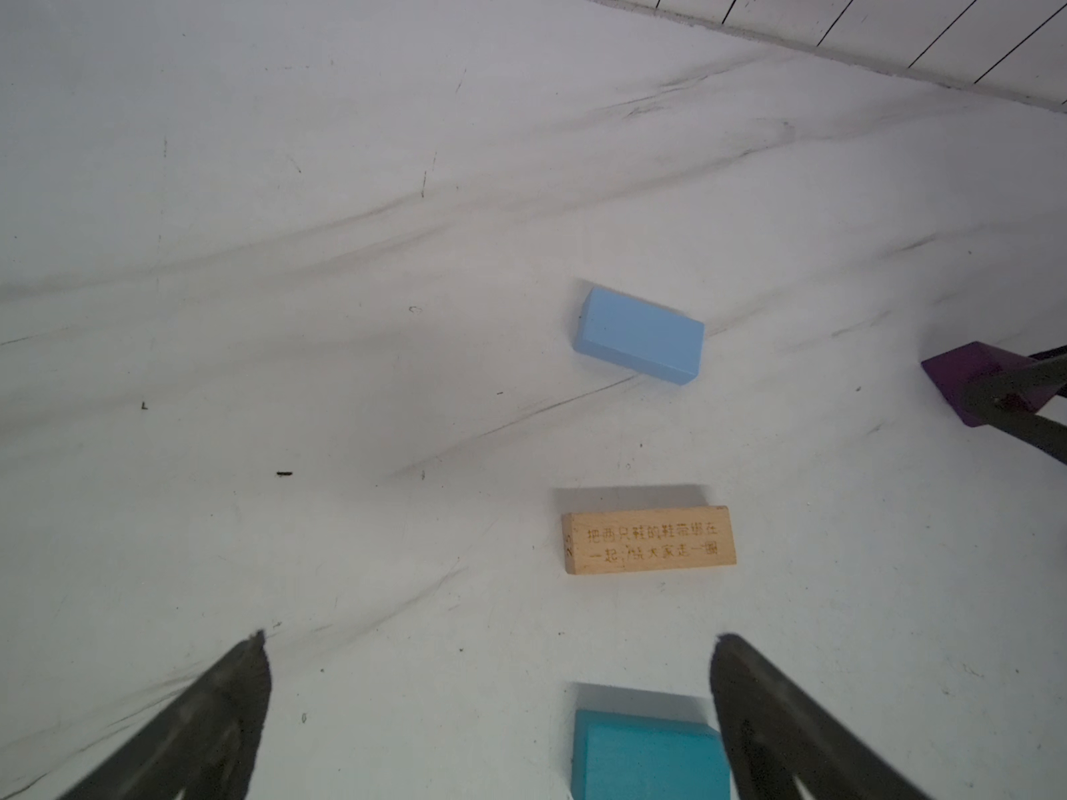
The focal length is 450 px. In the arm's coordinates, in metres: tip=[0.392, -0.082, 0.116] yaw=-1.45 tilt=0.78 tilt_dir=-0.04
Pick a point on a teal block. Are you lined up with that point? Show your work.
Teal block: pixel (635, 757)
Spot straight below the gripper: (433, 599)
Offset right in the picture ~ 0.078 m
Offset up in the picture ~ -0.054 m
Picture right, in the arm's axes = (cos(yaw), sin(yaw)) = (cos(-1.45), sin(-1.45)) = (0.121, -0.993)
Picture up, in the arm's axes = (-sin(yaw), cos(yaw)) = (0.993, 0.121)
Move = offset right * picture right + offset up * picture up = 0.078 * (0.121, -0.993) + (-0.054) * (0.993, 0.121) = (-0.044, -0.084) m
Target = tip + move = (0.392, -0.082) + (-0.044, -0.084) = (0.348, -0.166) m
Distance to move = sqrt((-0.044)**2 + (-0.084)**2) = 0.095 m
Lined up (within 0.02 m)? 0.095 >= 0.02, so no
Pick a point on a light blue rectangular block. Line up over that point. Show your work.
Light blue rectangular block: pixel (635, 335)
Spot straight below the gripper: (433, 599)
Offset right in the picture ~ 0.095 m
Offset up in the picture ~ 0.112 m
Picture right, in the arm's axes = (cos(yaw), sin(yaw)) = (cos(-1.45), sin(-1.45)) = (0.121, -0.993)
Picture up, in the arm's axes = (-sin(yaw), cos(yaw)) = (0.993, 0.121)
Move = offset right * picture right + offset up * picture up = 0.095 * (0.121, -0.993) + 0.112 * (0.993, 0.121) = (0.123, -0.081) m
Target = tip + move = (0.392, -0.082) + (0.123, -0.081) = (0.515, -0.163) m
Distance to move = sqrt(0.123**2 + (-0.081)**2) = 0.147 m
Lined up before moving (within 0.02 m)? 0.147 >= 0.02, so no
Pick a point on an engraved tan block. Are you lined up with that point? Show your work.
Engraved tan block: pixel (662, 537)
Spot straight below the gripper: (433, 599)
Offset right in the picture ~ 0.098 m
Offset up in the picture ~ 0.023 m
Picture right, in the arm's axes = (cos(yaw), sin(yaw)) = (cos(-1.45), sin(-1.45)) = (0.121, -0.993)
Picture up, in the arm's axes = (-sin(yaw), cos(yaw)) = (0.993, 0.121)
Move = offset right * picture right + offset up * picture up = 0.098 * (0.121, -0.993) + 0.023 * (0.993, 0.121) = (0.035, -0.095) m
Target = tip + move = (0.392, -0.082) + (0.035, -0.095) = (0.427, -0.177) m
Distance to move = sqrt(0.035**2 + (-0.095)**2) = 0.101 m
Lined up (within 0.02 m)? 0.101 >= 0.02, so no
